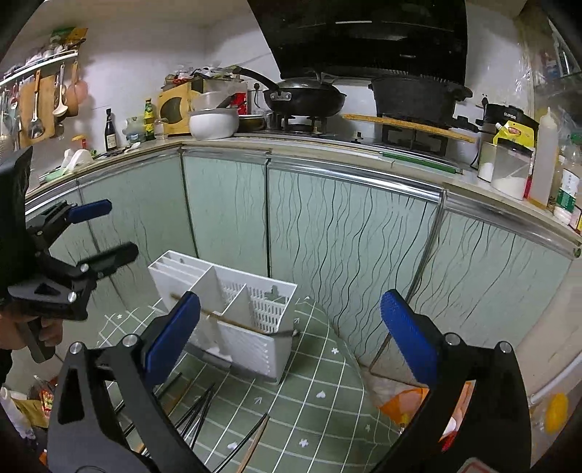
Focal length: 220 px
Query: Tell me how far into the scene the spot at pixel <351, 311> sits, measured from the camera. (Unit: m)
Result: ~0.625 m
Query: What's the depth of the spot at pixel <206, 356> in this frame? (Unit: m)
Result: ~0.337 m
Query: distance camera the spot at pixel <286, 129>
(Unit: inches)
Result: ~32.1 in
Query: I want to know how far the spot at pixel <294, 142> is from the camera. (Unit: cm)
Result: ~56.8 cm
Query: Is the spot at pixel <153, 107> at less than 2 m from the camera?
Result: yep
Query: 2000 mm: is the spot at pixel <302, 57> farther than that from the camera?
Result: nope
